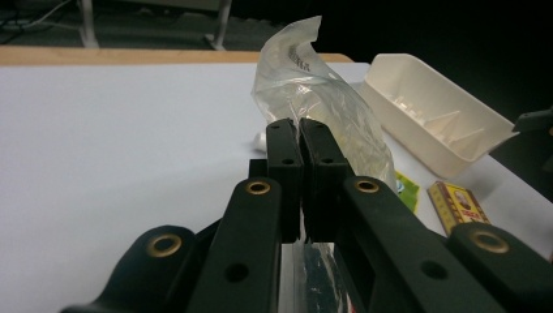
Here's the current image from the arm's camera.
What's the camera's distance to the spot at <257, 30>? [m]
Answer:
approx. 2.374 metres
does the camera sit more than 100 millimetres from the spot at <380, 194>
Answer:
no
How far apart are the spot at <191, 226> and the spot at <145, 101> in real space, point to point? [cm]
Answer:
approx. 18.1 centimetres
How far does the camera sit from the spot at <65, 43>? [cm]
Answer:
approx. 146.8 centimetres
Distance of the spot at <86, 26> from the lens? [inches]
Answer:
approx. 55.8 inches
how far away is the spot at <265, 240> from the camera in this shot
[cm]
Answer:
approx. 5.9 centimetres
